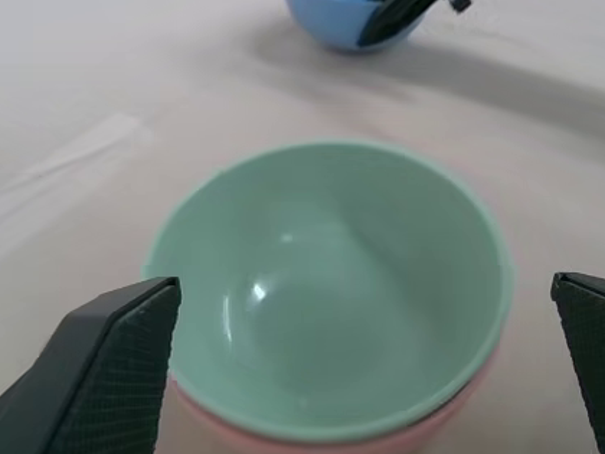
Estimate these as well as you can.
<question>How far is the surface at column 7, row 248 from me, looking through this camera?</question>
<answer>34.0 cm.</answer>
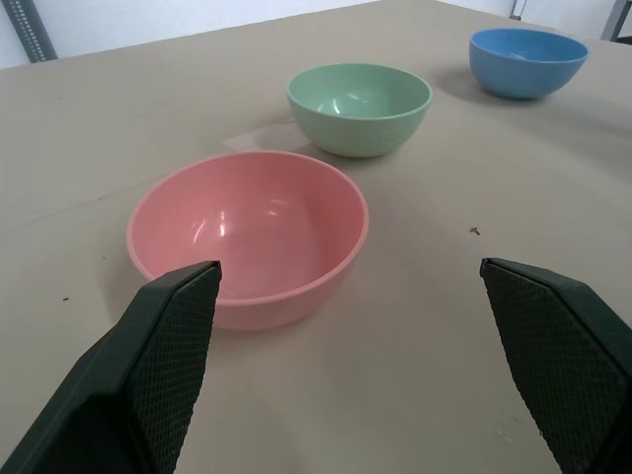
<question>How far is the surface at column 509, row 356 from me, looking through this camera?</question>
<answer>8.9 cm.</answer>
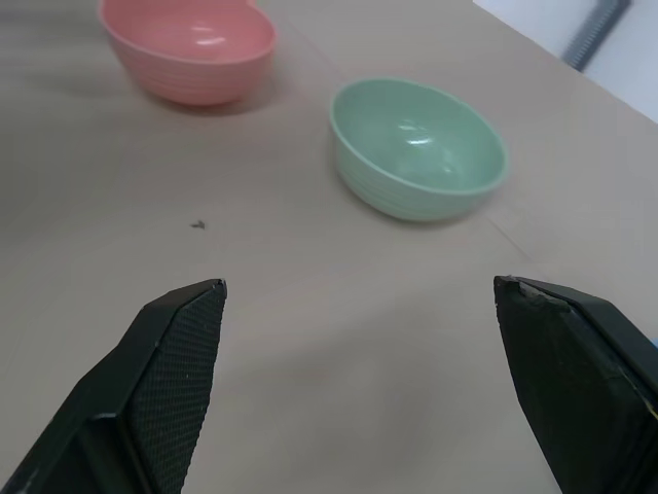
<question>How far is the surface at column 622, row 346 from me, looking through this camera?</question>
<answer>6.2 cm.</answer>
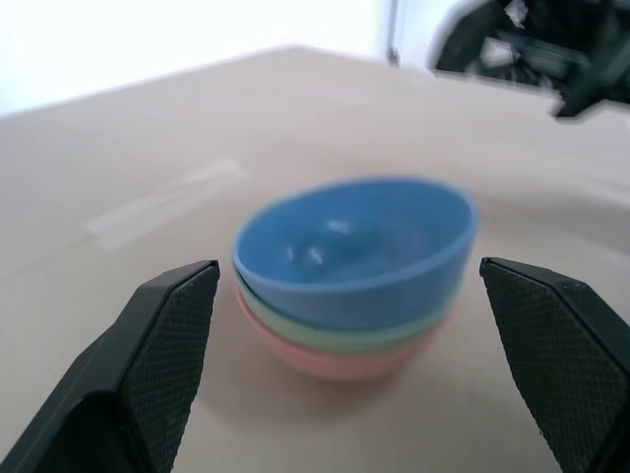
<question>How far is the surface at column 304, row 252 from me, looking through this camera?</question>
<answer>26.9 cm.</answer>
